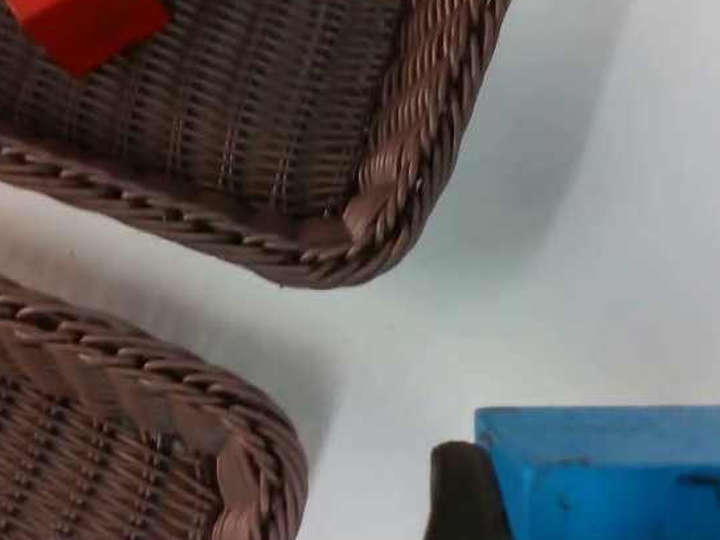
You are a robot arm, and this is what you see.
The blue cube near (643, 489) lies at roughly 9 cm from the camera.
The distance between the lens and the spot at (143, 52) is 34 cm.
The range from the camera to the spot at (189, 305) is 34 cm.
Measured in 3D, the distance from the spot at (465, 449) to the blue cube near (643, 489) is 3 cm.
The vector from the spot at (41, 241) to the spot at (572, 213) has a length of 22 cm.
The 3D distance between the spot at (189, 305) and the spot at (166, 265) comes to 2 cm.
